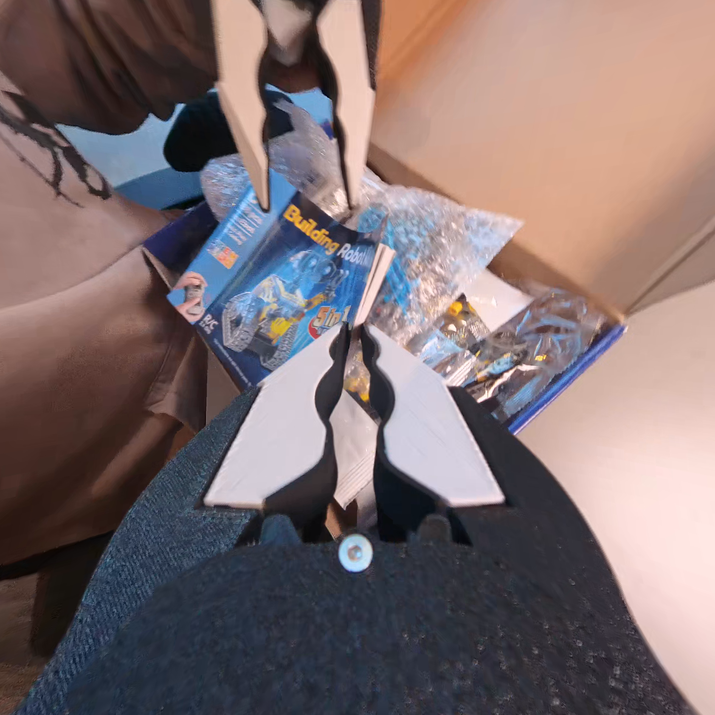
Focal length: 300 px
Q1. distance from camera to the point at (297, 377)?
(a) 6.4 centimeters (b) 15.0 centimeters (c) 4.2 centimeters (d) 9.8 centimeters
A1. (d) 9.8 centimeters

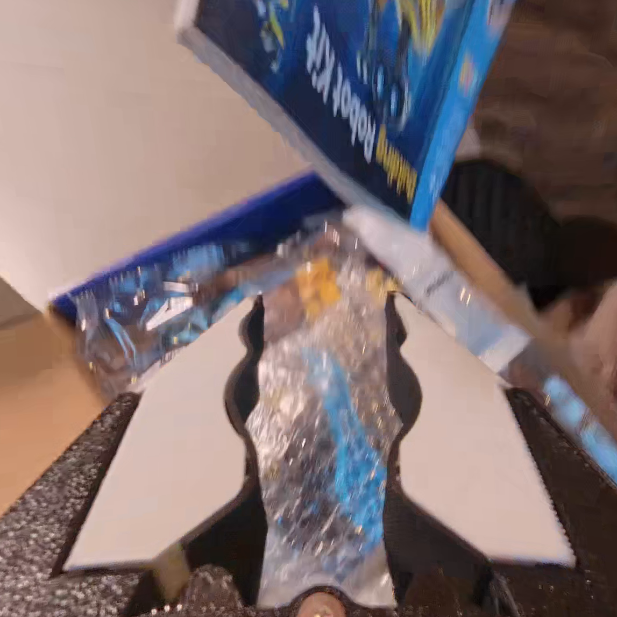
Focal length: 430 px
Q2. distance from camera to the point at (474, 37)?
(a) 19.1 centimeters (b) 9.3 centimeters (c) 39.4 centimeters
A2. (a) 19.1 centimeters

